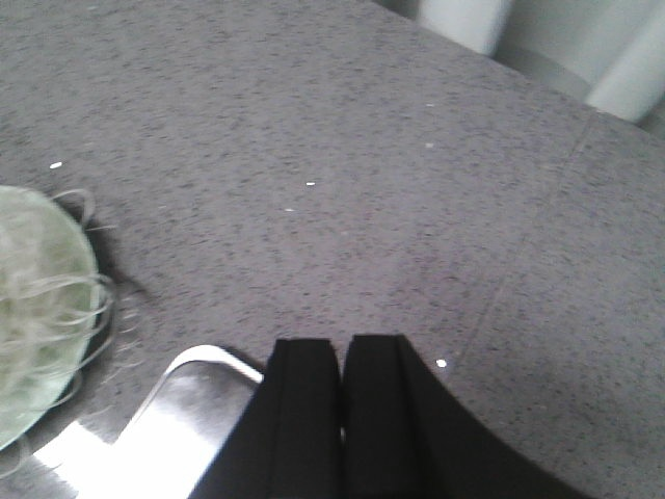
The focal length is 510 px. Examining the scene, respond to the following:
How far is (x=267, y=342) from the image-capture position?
13.16 inches

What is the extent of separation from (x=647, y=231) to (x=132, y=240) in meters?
0.36

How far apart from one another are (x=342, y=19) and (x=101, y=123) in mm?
213

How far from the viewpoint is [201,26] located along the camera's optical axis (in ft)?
1.41

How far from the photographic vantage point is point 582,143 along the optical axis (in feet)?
1.28

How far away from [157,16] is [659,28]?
37.4 cm

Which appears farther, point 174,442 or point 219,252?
point 219,252

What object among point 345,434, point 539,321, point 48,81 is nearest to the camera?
point 345,434

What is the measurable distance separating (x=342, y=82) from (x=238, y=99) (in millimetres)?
84

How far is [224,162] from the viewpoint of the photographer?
15.10 inches

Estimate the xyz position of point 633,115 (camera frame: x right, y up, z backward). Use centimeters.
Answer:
(23.2, 9.3, -39.4)

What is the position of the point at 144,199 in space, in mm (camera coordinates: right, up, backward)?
(-133, 28, -371)

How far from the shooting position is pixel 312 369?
3.74 inches

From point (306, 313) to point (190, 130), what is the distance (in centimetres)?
16.9

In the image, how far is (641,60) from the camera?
35.3cm

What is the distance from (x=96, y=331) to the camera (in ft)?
1.04

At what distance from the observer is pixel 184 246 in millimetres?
358

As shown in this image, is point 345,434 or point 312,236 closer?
point 345,434

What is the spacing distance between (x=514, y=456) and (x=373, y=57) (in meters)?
0.39

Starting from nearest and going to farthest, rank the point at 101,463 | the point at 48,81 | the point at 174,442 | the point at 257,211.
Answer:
the point at 174,442 < the point at 101,463 < the point at 257,211 < the point at 48,81

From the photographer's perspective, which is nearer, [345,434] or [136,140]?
[345,434]

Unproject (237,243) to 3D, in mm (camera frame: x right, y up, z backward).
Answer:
(-65, -4, -360)

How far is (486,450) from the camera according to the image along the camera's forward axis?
71 millimetres
